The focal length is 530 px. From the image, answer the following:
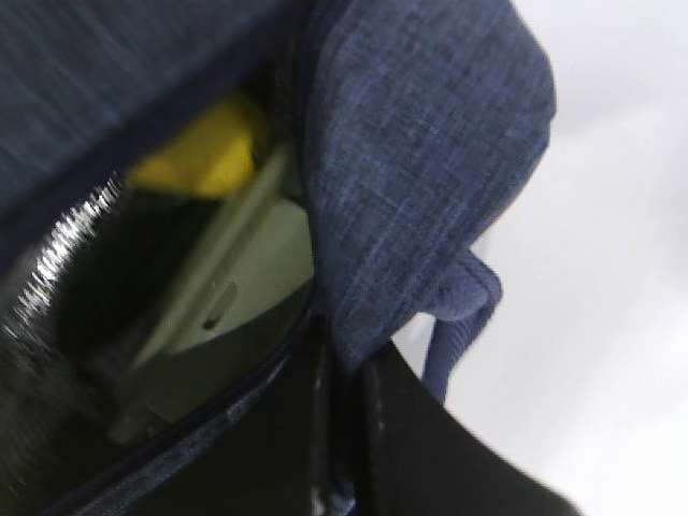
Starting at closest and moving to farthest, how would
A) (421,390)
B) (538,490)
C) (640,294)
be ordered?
(538,490)
(421,390)
(640,294)

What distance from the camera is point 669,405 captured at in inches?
9.05

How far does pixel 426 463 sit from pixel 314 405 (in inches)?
0.83

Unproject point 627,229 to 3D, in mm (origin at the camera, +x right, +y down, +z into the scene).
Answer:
(130, -4, 246)

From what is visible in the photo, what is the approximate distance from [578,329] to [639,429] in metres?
0.05

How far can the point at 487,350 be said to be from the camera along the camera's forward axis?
0.25 m

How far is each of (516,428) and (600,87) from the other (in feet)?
0.56

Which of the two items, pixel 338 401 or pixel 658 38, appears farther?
pixel 658 38

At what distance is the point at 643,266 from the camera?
0.793ft

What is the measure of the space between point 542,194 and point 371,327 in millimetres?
185

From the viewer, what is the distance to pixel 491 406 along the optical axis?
24.6 cm

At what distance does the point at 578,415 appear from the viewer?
0.778ft

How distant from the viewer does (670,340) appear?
0.23 m

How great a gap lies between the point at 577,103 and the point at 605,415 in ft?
0.49

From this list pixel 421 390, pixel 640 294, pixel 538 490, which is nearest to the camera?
pixel 538 490

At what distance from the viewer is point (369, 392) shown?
0.277ft

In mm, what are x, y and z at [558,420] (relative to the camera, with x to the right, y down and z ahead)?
(95, 82, 239)

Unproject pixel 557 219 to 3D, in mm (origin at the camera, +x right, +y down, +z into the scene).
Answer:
(101, -9, 255)

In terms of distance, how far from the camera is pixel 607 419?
0.23 meters

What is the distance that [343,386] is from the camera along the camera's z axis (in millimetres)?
98

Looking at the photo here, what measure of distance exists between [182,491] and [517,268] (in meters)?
0.22

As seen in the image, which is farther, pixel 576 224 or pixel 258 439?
pixel 576 224

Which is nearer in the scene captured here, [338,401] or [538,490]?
[538,490]
